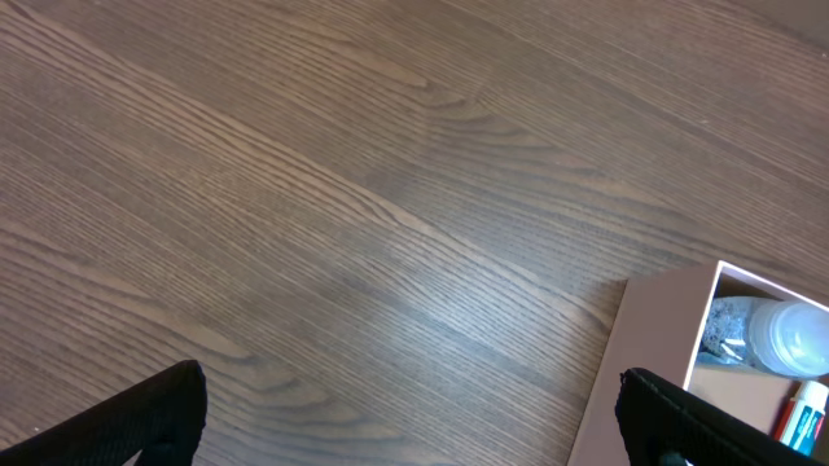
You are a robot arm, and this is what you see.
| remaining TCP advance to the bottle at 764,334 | 12.1 cm |
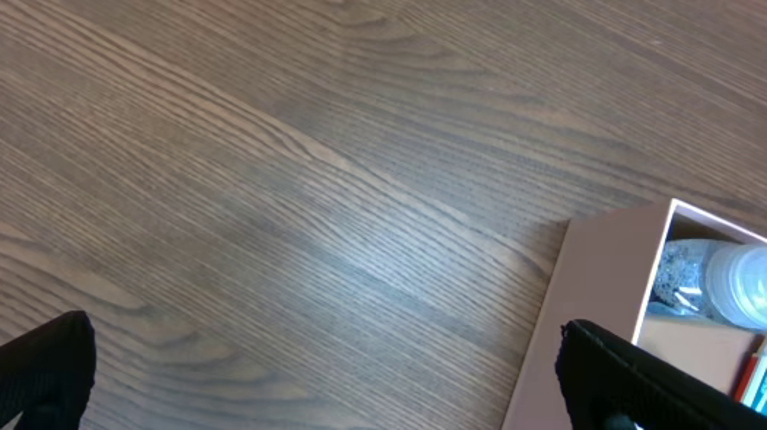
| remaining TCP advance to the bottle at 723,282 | 12.1 cm |
